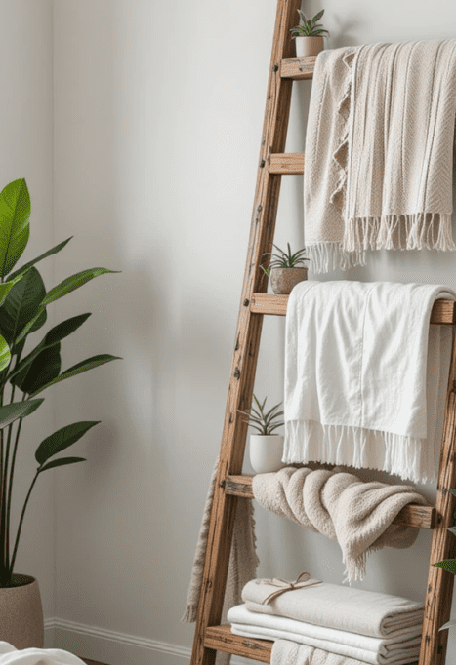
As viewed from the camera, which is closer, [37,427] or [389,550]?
[389,550]

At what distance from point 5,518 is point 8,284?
0.70 m

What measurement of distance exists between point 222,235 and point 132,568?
1.11 metres

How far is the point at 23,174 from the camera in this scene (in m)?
3.76

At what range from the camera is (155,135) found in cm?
354

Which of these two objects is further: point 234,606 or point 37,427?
point 37,427

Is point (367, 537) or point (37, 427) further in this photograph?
point (37, 427)

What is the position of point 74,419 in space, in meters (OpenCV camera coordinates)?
(-0.51, 0.29, 3.77)

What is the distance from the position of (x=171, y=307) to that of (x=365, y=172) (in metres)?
0.94

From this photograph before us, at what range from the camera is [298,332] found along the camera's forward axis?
289cm

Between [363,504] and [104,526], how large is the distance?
1.23m

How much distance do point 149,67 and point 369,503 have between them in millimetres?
1602

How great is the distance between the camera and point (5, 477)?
10.7 ft

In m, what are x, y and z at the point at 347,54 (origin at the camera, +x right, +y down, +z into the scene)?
(0.30, -0.71, 2.87)

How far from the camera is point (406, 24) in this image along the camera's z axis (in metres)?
2.92

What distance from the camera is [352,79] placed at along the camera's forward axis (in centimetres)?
282

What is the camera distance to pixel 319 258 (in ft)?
9.84

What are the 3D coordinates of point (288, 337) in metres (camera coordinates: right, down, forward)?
(0.16, 0.01, 2.91)

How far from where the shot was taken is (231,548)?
10.3 ft

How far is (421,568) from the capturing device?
2.90 metres

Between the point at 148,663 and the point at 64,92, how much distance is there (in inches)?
74.1
